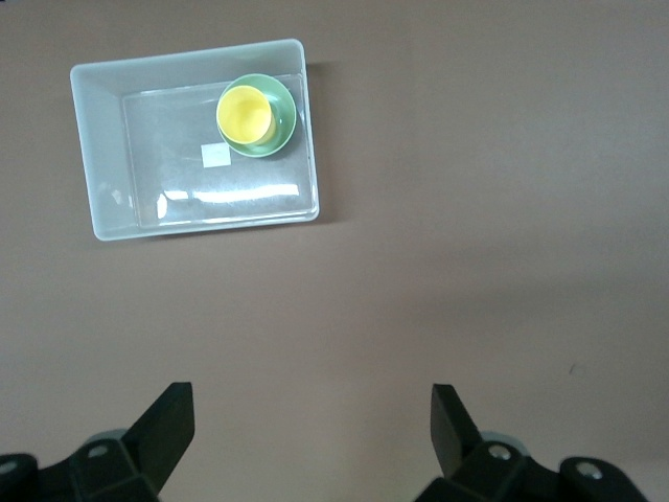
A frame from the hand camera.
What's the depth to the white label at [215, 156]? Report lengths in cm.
Approximately 64.2 cm.
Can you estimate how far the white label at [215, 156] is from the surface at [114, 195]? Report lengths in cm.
Somewhere around 16.2 cm.
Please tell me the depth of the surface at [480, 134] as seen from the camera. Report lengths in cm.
About 62.4 cm from the camera.
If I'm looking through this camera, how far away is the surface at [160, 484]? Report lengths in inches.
Depth: 4.9 in.
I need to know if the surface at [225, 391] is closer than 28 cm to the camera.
no
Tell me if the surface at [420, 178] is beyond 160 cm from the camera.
no
